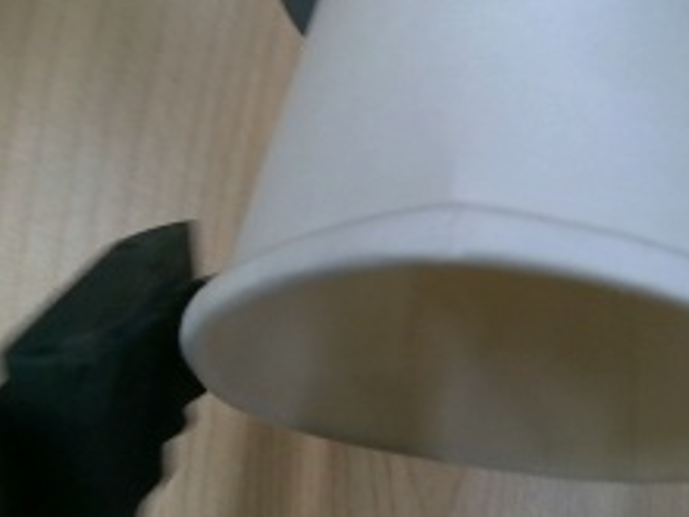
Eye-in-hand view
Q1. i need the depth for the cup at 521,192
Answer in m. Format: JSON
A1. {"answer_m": 0.054}

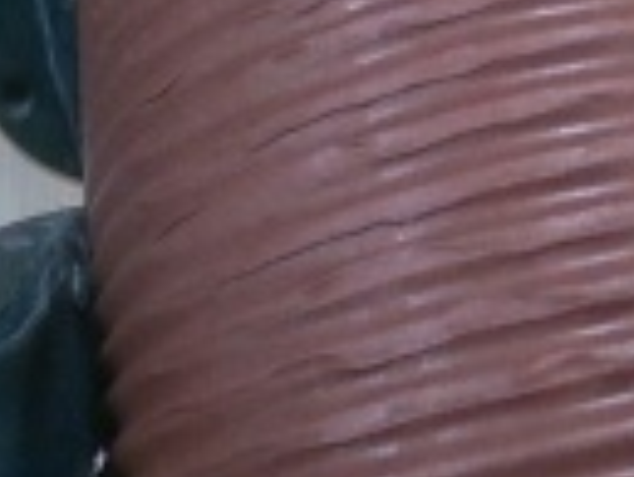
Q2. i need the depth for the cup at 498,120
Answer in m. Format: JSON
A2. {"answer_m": 0.064}

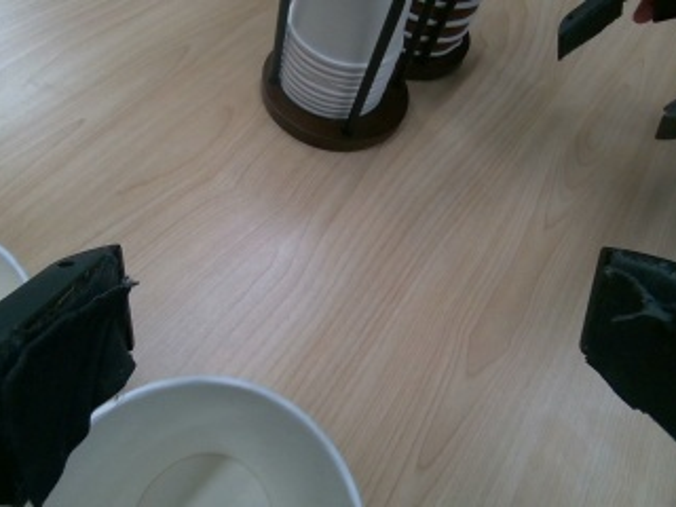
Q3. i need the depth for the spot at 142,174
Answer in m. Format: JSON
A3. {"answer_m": 0.272}

